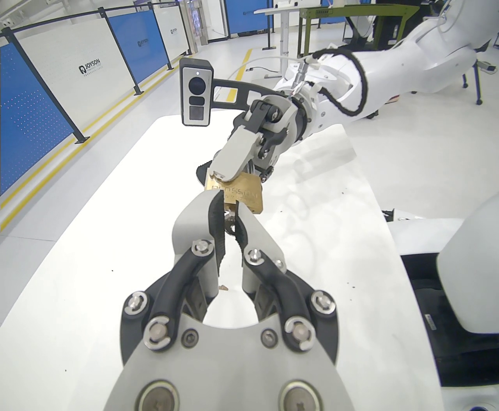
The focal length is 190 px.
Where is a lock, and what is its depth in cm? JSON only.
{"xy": [243, 190], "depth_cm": 14.0}
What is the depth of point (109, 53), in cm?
240.3
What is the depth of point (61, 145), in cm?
197.3
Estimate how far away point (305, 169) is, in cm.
38.7
